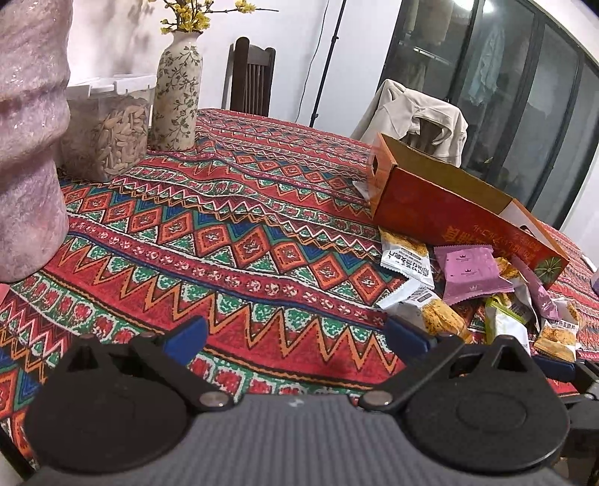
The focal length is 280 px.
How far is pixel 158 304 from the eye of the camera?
0.562ft

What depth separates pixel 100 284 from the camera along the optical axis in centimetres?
16.5

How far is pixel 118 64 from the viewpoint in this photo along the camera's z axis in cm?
30.1

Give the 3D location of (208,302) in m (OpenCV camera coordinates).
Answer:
(-0.061, 0.037, 0.185)

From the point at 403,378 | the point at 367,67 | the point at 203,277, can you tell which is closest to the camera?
the point at 403,378

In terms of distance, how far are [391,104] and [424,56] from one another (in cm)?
108.5

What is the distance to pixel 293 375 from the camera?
154 mm

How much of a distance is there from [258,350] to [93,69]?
1.393 feet

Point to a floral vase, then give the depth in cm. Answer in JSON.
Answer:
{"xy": [178, 90], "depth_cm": 32.7}

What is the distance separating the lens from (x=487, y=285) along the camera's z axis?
0.221 m

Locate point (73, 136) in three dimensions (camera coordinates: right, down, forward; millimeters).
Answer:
(-267, -135, 235)

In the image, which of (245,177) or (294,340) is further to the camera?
(245,177)

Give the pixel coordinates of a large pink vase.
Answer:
(26, 150)

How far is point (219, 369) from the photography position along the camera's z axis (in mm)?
147

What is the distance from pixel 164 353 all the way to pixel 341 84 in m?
1.931

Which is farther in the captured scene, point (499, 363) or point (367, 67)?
point (367, 67)

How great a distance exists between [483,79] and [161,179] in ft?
9.194

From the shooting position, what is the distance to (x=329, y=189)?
1.248 ft

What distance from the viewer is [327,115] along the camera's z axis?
1732 millimetres
